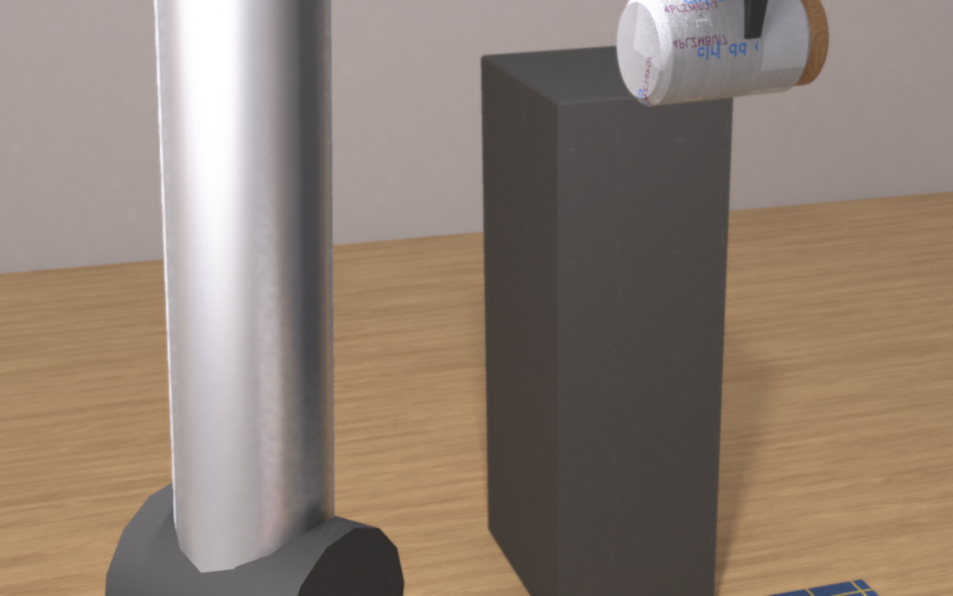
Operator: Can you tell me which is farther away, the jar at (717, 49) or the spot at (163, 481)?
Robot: the spot at (163, 481)
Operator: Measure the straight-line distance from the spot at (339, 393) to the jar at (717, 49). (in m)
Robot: 2.09 m
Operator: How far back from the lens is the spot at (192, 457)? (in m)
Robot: 0.67 m
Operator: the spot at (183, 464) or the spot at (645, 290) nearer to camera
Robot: the spot at (183, 464)
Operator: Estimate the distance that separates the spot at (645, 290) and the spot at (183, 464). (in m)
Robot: 1.43 m
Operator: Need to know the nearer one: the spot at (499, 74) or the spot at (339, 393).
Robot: the spot at (499, 74)
